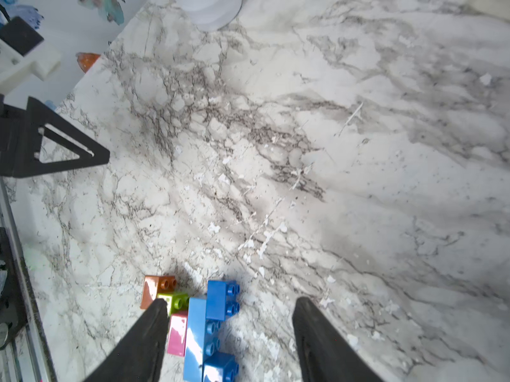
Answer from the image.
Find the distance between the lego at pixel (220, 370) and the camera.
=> Roughly 185 mm.
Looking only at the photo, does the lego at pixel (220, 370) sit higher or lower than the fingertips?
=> Lower.
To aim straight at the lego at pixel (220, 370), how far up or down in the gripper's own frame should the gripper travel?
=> 125 mm down.
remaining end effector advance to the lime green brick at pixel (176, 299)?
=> Roughly 89 mm.
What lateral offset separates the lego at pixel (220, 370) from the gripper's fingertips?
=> 5 mm left.
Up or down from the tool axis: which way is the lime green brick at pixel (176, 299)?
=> Down.
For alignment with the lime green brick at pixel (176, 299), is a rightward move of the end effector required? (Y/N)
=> N.
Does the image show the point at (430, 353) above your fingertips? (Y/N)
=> N.
